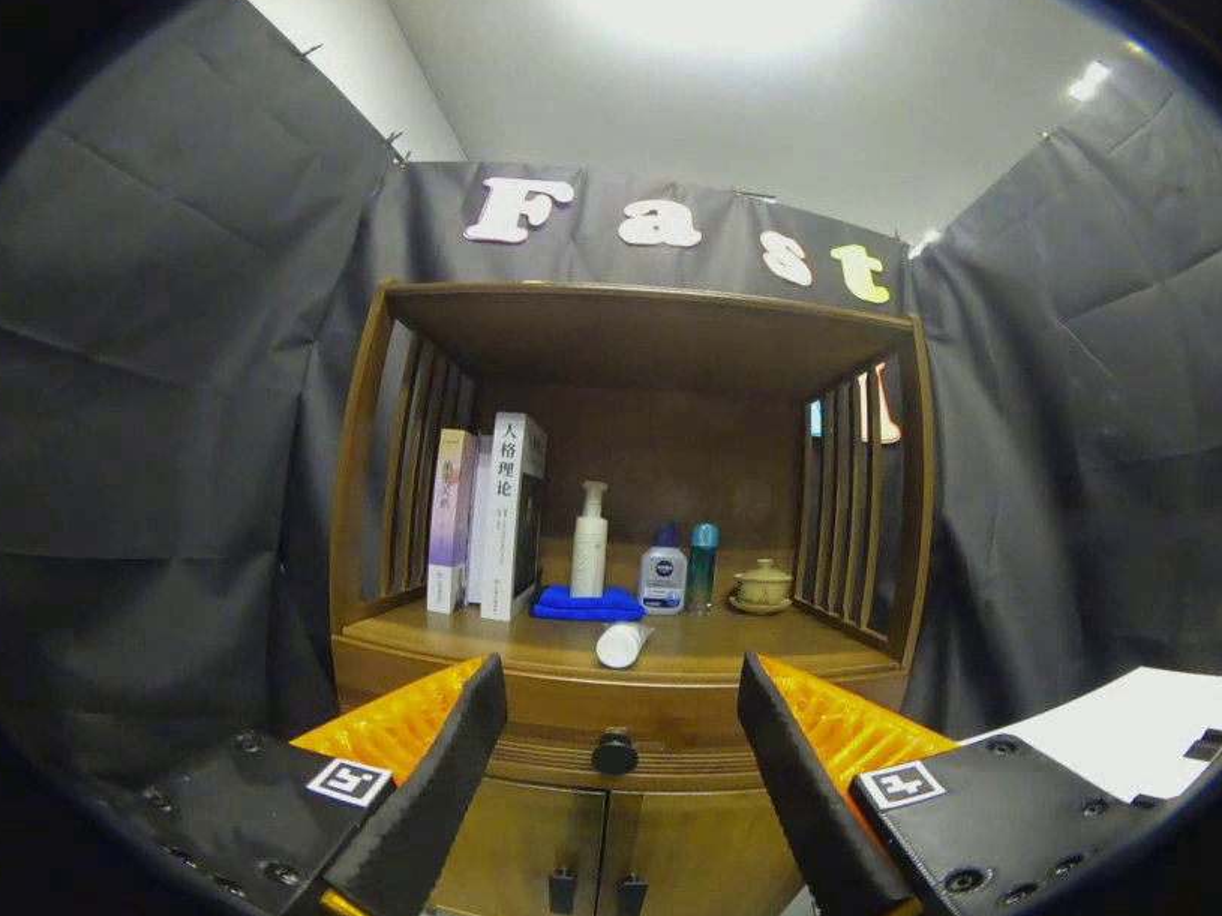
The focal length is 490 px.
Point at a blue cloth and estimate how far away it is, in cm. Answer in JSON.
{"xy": [615, 607], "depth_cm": 57.0}
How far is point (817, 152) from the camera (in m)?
1.612
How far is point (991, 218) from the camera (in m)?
1.046
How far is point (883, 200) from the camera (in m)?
1.630
